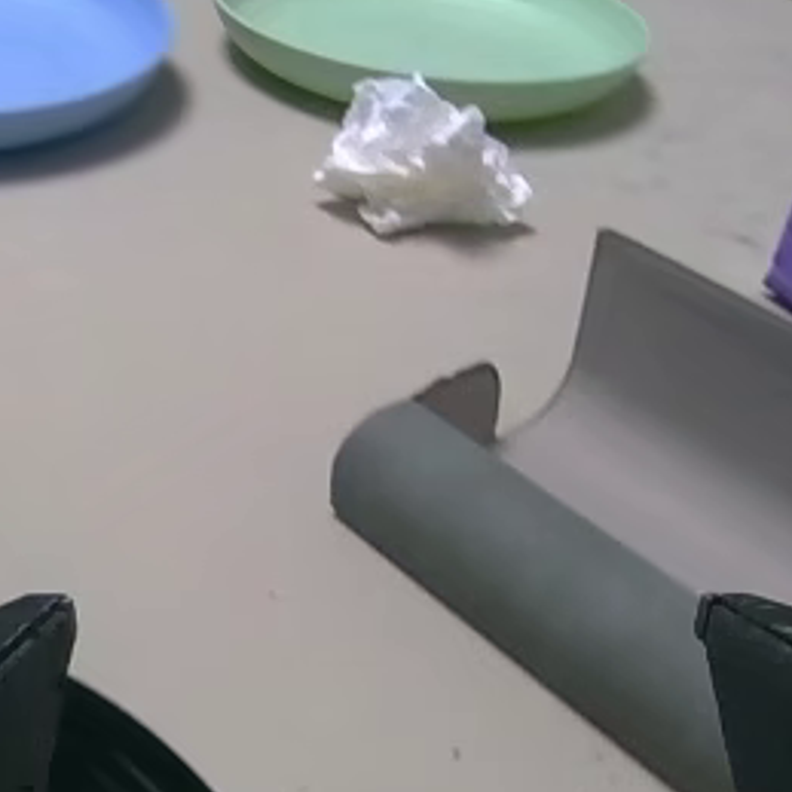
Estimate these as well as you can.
[request] Does the white tissue at (417, 157) measure less than 8 centimetres from side to side? Yes or no?
[reply] yes
[request] Give the true size of the white tissue at (417, 157) along its longest axis.
[reply] 6.5 centimetres
[request] Who is nearer to the camera, the white tissue at (417, 157) or the pale green plate at (512, 38)?
[reply] the white tissue
